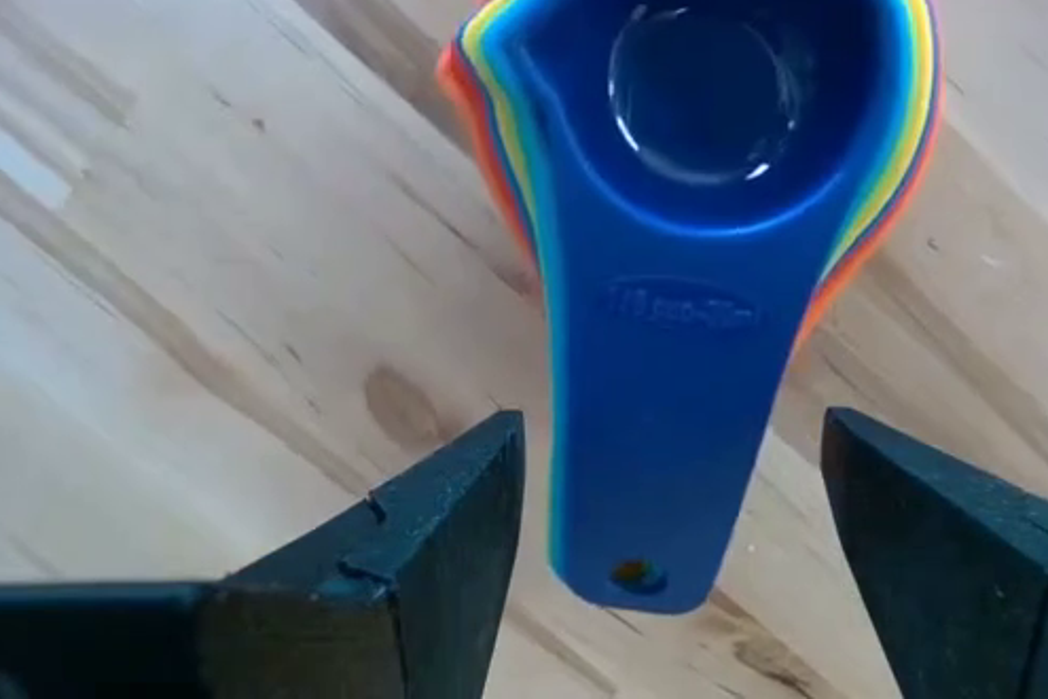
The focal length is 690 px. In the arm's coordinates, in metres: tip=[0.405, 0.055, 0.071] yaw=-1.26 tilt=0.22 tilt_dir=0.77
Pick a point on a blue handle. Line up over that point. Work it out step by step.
Blue handle: pixel (655, 403)
Spot straight below the gripper: (683, 420)
Offset right in the picture ≈ -0.004 m
Offset up in the picture ≈ 0.003 m
Picture right, in the arm's axes = (cos(yaw), sin(yaw)) = (cos(-1.26), sin(-1.26)) = (0.306, -0.952)
Picture up, in the arm's axes = (-sin(yaw), cos(yaw)) = (0.952, 0.306)
Move = offset right × picture right + offset up × picture up = -0.004 × (0.306, -0.952) + 0.003 × (0.952, 0.306) = (0.002, 0.005) m
Goal = tip + move = (0.405, 0.055) + (0.002, 0.005) = (0.407, 0.060) m
Distance to move = √(0.002² + 0.005²) = 0.005 m
Lined up before the move (within 0.02 m)? 0.005 < 0.02, so yes
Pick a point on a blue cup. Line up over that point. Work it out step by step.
Blue cup: pixel (710, 75)
Spot straight below the gripper: (683, 420)
Offset right in the picture ≈ 0.004 m
Offset up in the picture ≈ 0.059 m
Picture right, in the arm's axes = (cos(yaw), sin(yaw)) = (cos(-1.26), sin(-1.26)) = (0.306, -0.952)
Picture up, in the arm's axes = (-sin(yaw), cos(yaw)) = (0.952, 0.306)
Move = offset right × picture right + offset up × picture up = 0.004 × (0.306, -0.952) + 0.059 × (0.952, 0.306) = (0.057, 0.014) m
Goal = tip + move = (0.405, 0.055) + (0.057, 0.014) = (0.462, 0.069) m
Distance to move = √(0.057² + 0.014²) = 0.059 m
Lined up before the move (within 0.02 m)? 0.059 ≥ 0.02, so no
